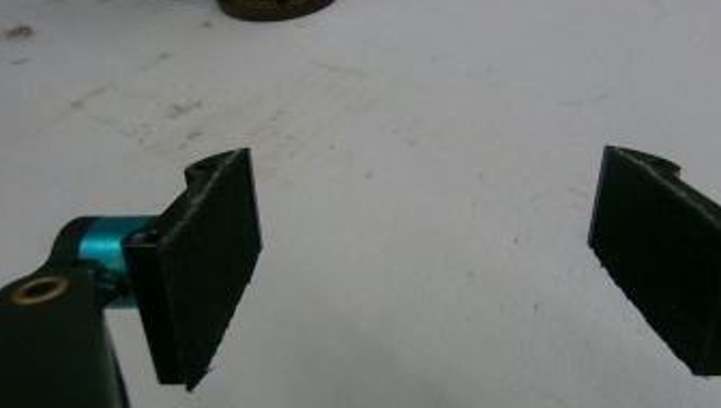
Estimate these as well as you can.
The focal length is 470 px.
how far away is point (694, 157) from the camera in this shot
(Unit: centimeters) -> 22.4 centimeters
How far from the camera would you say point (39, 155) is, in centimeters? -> 27.7 centimeters
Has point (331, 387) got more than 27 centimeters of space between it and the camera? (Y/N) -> N
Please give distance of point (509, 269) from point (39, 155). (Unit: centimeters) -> 26.7 centimeters
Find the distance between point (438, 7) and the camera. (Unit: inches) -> 14.1 inches
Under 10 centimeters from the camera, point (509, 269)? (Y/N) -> N
